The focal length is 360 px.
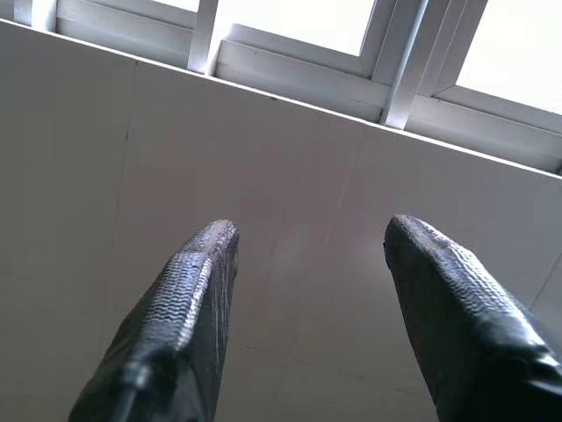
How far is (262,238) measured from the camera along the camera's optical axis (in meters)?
0.310

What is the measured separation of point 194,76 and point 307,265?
181 millimetres

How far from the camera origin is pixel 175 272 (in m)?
0.070

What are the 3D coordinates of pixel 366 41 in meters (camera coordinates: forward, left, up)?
(0.343, -0.083, 0.160)

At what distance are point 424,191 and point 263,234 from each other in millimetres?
137

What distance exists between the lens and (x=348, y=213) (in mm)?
296

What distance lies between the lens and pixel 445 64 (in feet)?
1.098

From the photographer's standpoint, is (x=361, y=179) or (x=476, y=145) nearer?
(x=361, y=179)

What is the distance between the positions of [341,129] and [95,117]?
20.3cm

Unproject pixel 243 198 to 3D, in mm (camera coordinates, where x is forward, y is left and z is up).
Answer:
(302, 31, 8)

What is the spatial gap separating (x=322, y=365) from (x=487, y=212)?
202 millimetres

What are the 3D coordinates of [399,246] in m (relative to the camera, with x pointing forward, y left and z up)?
(0.092, -0.031, -0.010)

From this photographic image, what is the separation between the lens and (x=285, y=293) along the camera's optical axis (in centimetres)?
32.3

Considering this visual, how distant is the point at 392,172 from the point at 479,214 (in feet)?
0.255

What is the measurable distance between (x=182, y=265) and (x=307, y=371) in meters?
0.314

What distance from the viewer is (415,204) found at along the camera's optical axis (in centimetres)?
28.9

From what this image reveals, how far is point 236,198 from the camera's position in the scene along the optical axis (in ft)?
0.992

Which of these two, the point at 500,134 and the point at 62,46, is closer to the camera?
the point at 62,46

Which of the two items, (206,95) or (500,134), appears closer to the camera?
(206,95)

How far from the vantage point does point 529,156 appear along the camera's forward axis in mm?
345

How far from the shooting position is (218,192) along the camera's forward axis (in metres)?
0.302
